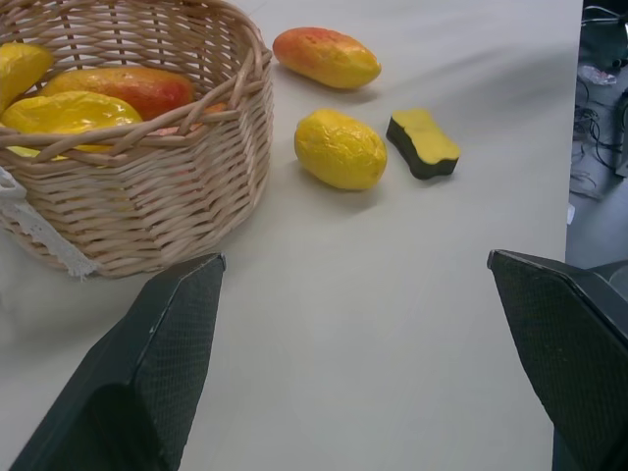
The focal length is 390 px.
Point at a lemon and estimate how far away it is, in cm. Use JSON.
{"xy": [339, 149], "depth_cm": 26.6}
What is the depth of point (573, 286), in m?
0.07
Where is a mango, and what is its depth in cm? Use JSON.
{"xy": [328, 56], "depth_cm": 36.2}
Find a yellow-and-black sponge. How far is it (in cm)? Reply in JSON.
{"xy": [428, 151], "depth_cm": 30.3}
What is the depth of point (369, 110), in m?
0.38
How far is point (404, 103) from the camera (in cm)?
39.0
